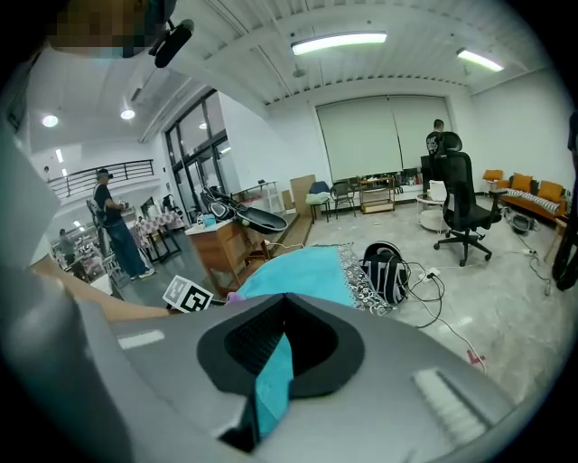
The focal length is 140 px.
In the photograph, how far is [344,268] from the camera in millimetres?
403

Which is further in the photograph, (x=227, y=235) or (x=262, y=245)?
(x=262, y=245)

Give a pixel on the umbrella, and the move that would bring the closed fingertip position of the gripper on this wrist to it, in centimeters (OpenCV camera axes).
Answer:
(302,271), offset (6.6, 10.2, 34.5)

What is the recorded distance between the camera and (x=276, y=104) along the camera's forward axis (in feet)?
8.524

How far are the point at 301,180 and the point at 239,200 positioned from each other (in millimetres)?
1666

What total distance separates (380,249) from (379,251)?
22mm

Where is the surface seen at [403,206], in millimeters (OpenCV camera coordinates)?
(2625, -438, 2446)

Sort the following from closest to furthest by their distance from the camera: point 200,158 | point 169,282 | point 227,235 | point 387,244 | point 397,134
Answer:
1. point 387,244
2. point 227,235
3. point 169,282
4. point 397,134
5. point 200,158

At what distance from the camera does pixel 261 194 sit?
3.181m

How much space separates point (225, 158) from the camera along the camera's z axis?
3.819 meters

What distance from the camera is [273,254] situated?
5.837 feet

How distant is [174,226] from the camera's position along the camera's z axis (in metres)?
2.095

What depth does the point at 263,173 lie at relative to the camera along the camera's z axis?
337.8cm

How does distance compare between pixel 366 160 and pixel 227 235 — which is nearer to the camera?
pixel 227 235

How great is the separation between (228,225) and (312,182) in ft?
8.160

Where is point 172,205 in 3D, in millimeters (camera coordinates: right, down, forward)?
(-4574, -846, 4637)

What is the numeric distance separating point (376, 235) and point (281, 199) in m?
2.304

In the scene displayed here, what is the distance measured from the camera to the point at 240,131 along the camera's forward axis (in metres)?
3.116
